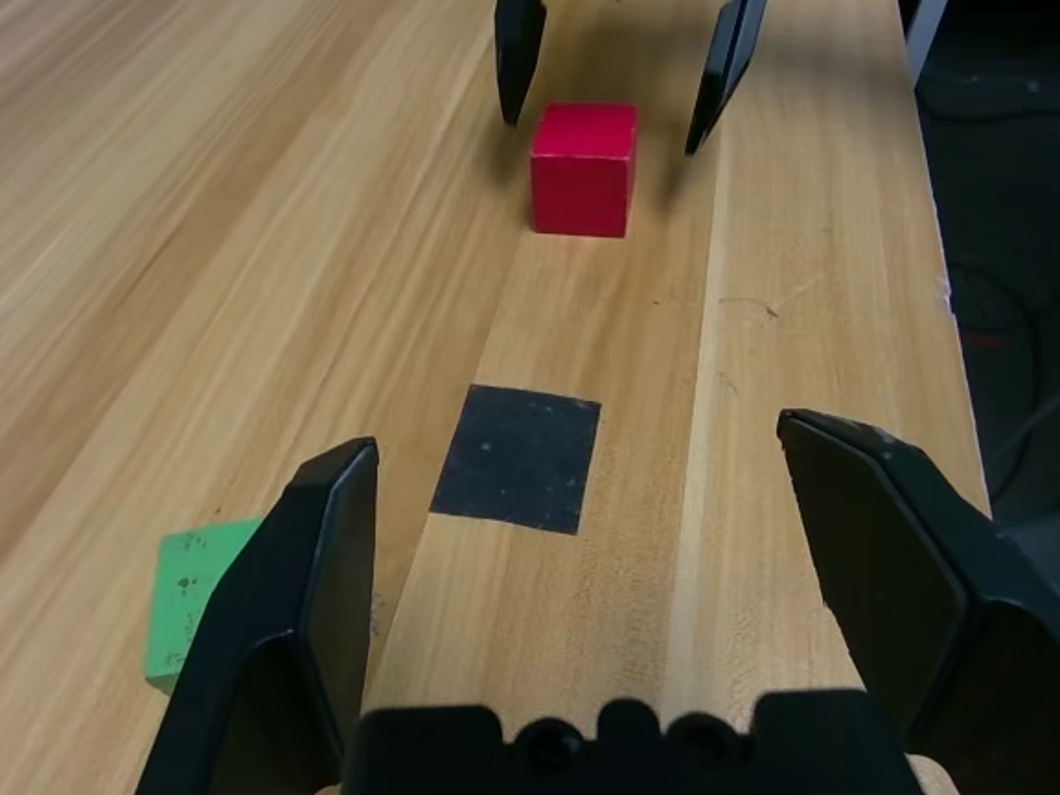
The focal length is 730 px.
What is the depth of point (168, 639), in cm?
18.0
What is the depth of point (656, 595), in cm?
21.6
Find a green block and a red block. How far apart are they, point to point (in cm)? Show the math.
Green block: pixel (199, 554), depth ≈ 19.6 cm
Red block: pixel (584, 148), depth ≈ 29.5 cm
Offset across the image ≈ 18.7 cm
Depth offset = 29.5 - 19.6 = 9.9 cm
Total distance = √(offset across the image² + depth offset²) = √(18.7² + 9.9²) = 21.2 cm
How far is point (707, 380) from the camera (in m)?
0.265
